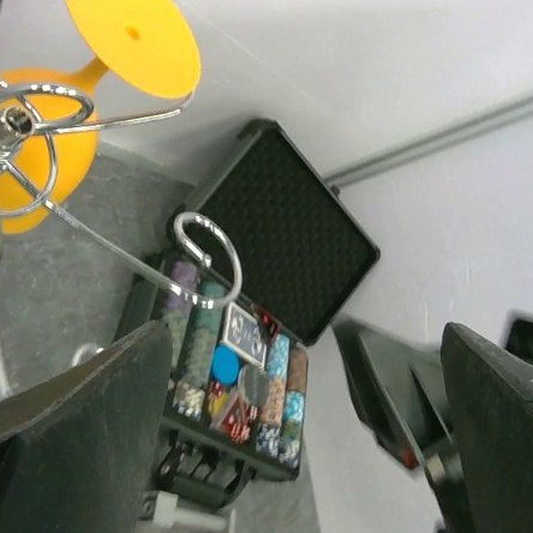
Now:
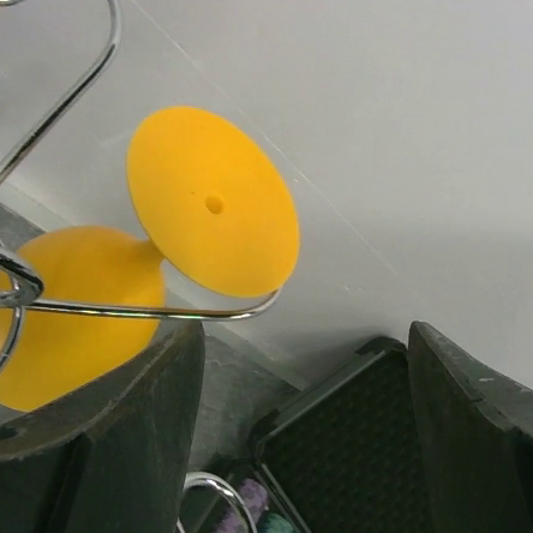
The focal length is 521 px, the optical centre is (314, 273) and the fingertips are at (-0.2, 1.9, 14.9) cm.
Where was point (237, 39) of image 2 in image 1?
out of view
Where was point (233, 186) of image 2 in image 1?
[139, 15]
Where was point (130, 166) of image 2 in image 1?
[73, 13]
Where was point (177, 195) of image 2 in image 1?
[107, 30]
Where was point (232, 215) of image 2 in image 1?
[146, 38]
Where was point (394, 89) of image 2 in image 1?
out of view
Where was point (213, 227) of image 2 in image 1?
[137, 49]
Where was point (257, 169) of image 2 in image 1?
out of view
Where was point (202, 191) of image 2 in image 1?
[120, 23]
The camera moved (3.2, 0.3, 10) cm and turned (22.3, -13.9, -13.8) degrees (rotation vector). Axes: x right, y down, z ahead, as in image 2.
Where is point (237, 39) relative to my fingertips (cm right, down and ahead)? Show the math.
Same point in image 1: out of view, so can't triangulate
Depth ≈ 34.5 cm
Right of the camera = (x − centre x) × depth ÷ focal length = (237 − 314) × 34.5 ÷ 521 = -5.1 cm
Down from the camera = (y − centre y) × depth ÷ focal length = (39 − 273) × 34.5 ÷ 521 = -15.5 cm
From the fingertips = (right, down, depth) − fingertips = (-5.1, -15.5, 34.5) − (-0.2, 1.9, 14.9) = (-4.9, -17.4, 19.6) cm
Would the fingertips close on that exact spot? no
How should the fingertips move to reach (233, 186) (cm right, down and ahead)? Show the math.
Same point in image 1: (139, 15)
Lens distortion: small
Corrected for the turn = (139, 15) rotated by (-22.3, 13.9, 13.8) degrees = (317, 226)
Disparity in x = 317 − 233 = 84 px
Pixels from centre = 317 − 314 = 3 px
Depth = (focal length × move right − pixels from centre × move ahead) ÷ disparity = (521 × 3.2 − 3 × 10) ÷ 84 = (1667.2 − 30) ÷ 84 = 1637.2 ÷ 84 = 19.5 cm
Right of the camera = (x − centre x) × depth ÷ focal length = (233 − 314) × 19.5 ÷ 521 = -3.0 cm
Down from the camera = (y − centre y) × depth ÷ focal length = (186 − 273) × 19.5 ÷ 521 = -3.3 cm
From the fingertips = (right, down, depth) − fingertips = (-3.0, -3.3, 19.5) − (-0.2, 1.9, 14.9) = (-2.8, -5.2, 4.6) cm
Would the fingertips close on that exact spot? no
